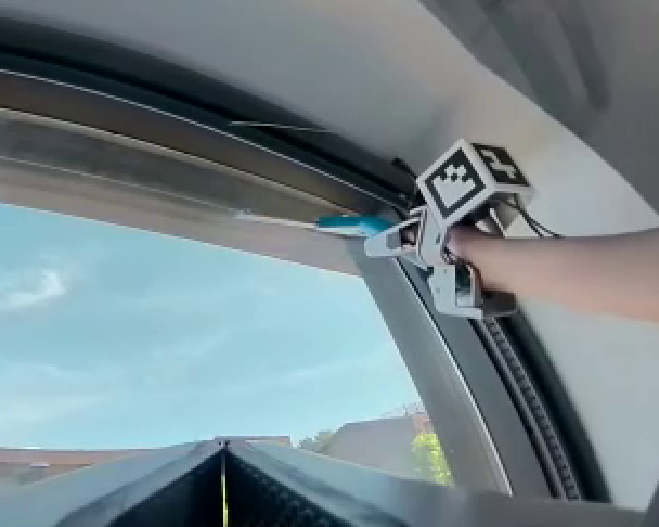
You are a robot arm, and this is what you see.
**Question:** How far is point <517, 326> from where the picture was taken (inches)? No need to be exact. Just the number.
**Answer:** 20

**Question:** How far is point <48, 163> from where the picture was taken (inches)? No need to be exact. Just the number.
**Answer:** 13

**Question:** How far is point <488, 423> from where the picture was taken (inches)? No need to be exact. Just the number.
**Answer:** 18

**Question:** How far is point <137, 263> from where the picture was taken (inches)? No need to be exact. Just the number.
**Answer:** 15

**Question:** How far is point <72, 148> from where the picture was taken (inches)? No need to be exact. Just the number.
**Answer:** 14

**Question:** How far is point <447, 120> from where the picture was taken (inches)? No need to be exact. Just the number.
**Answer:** 26

